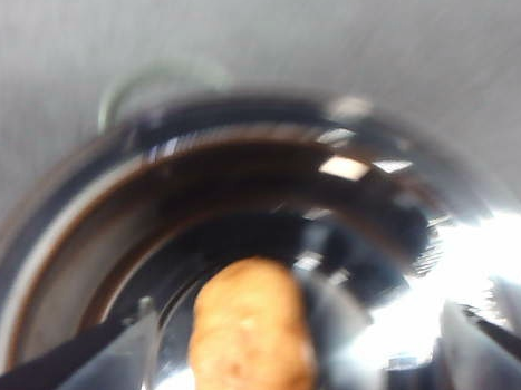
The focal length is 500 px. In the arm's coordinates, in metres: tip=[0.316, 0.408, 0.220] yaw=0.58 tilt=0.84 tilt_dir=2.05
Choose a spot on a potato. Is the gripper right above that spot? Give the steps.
Potato: at (251, 360)
Spot straight below the gripper: (274, 372)
Gap right in the picture ~ -0.010 m
Gap up in the picture ~ 0.004 m
Picture right, in the arm's axes = (cos(yaw), sin(yaw)) = (cos(0.58), sin(0.58)) = (0.836, 0.548)
Picture up, in the arm's axes = (-sin(yaw), cos(yaw)) = (-0.548, 0.836)
Move = gap right * picture right + gap up * picture up = -0.010 * (0.836, 0.548) + 0.004 * (-0.548, 0.836) = (-0.011, -0.002) m
Goal = tip + move = (0.316, 0.408) + (-0.011, -0.002) = (0.305, 0.406) m
Length of the move = sqrt((-0.011)**2 + (-0.002)**2) = 0.011 m
Lined up (within 0.02 m)? 0.011 < 0.02, so yes
